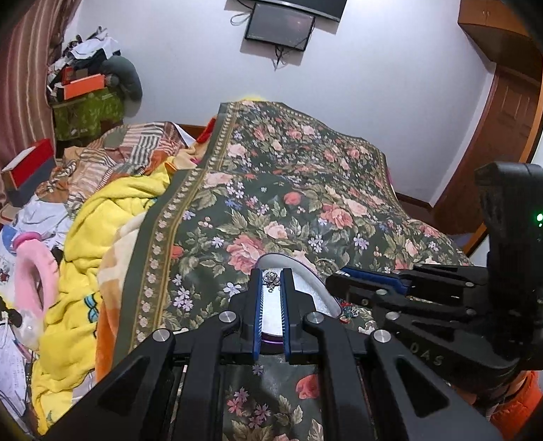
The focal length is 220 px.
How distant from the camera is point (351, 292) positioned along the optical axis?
135 millimetres

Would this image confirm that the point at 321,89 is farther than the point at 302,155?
Yes

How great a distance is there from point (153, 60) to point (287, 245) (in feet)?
5.37

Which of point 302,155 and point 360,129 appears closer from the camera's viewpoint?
point 302,155

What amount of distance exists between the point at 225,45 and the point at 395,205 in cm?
139.9

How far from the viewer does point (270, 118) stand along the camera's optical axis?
715mm

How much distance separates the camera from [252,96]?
134.1cm

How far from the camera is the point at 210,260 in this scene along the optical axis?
0.24m

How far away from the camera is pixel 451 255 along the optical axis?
31.4 centimetres

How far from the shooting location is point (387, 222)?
36.7cm

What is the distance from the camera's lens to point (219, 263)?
0.792 ft

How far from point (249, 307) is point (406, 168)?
2210mm

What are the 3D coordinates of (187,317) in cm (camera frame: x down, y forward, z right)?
(10.2, 20.0, -8.8)

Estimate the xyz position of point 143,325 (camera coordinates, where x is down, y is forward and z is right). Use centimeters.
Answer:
(11.7, 19.1, -14.4)

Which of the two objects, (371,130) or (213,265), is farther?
(371,130)

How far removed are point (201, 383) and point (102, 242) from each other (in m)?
0.33

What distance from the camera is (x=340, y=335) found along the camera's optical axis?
0.07m

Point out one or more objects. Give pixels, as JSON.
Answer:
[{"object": "small silver ornament", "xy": [271, 278]}, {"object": "wooden door", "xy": [503, 135]}, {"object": "tin", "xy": [306, 286]}]
